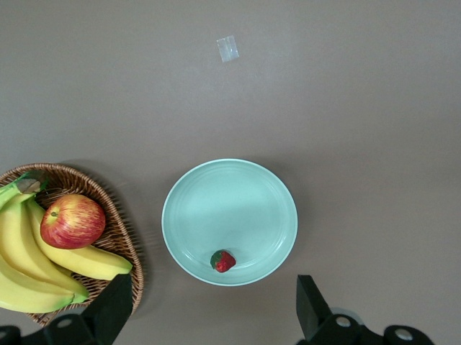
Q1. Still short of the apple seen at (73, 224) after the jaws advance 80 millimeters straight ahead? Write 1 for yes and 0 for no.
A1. 1

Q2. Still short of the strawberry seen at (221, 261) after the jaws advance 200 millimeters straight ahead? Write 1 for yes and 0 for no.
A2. 1

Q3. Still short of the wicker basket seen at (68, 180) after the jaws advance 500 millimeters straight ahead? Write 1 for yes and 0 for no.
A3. 0

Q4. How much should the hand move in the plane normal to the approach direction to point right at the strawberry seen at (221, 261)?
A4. left by 0.3 inches, down by 3.4 inches

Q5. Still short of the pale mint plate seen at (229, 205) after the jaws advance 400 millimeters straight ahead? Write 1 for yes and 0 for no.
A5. 0

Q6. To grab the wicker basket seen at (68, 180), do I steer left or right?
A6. left

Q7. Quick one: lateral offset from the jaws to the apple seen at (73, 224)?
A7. left by 7.6 inches

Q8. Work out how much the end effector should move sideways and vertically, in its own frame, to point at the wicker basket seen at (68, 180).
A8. left by 8.9 inches, up by 1.4 inches

